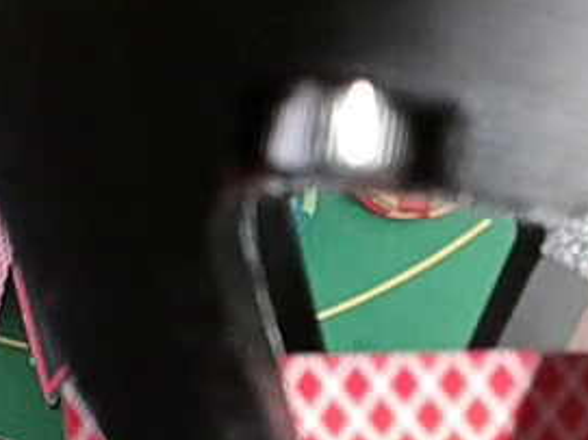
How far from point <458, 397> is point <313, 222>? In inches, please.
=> Roughly 7.7 inches in a straight line.
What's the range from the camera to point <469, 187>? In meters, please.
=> It's roughly 0.032 meters from the lens.
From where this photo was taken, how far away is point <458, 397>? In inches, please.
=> Estimated at 2.1 inches.
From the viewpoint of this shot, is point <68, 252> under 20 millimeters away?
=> No
